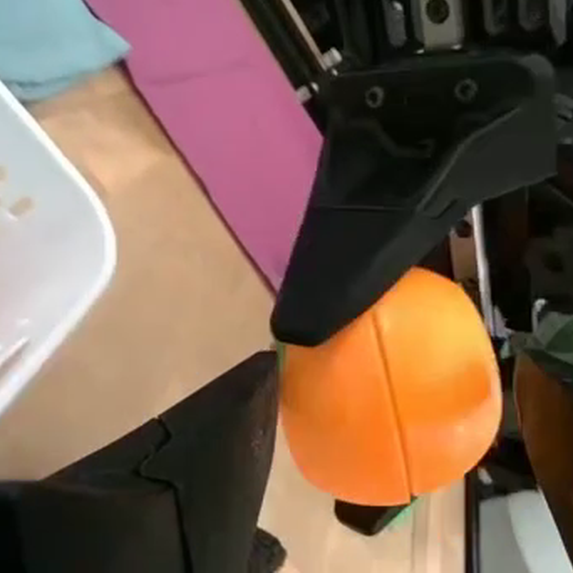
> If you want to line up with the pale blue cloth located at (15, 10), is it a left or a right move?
left
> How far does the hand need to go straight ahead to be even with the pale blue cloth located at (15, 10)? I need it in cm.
21.4 centimeters
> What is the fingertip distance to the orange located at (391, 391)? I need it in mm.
4 millimeters
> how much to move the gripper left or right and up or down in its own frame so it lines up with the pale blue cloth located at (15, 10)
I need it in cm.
17.8 centimeters left, 9.0 centimeters up
